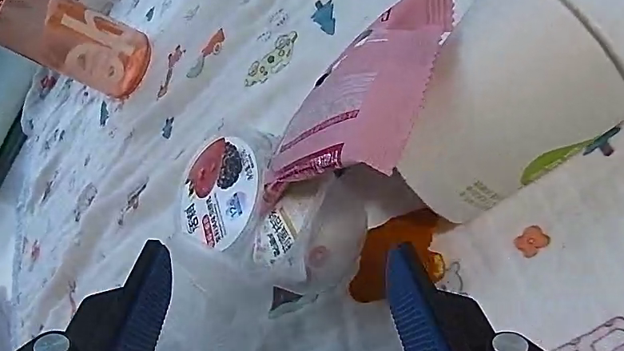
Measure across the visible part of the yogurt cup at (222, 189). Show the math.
Real size ≈ 7.5 cm
Edge pixels: (211, 251), (233, 129)
Size in pixels = √((233 - 211)² + (251 - 129)²) = 124 px
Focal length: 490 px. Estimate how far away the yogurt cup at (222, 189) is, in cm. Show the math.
Distance = focal length · real size / size in pixels = 490 · 7.5 / 124 = 29.6 cm
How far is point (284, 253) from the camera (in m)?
0.217
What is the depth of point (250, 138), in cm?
29.2
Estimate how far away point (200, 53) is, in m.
0.402
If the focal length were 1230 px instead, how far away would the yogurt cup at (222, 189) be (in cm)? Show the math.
Distance = focal length · real size / size in pixels = 1230 · 7.5 / 124 = 74.4 cm
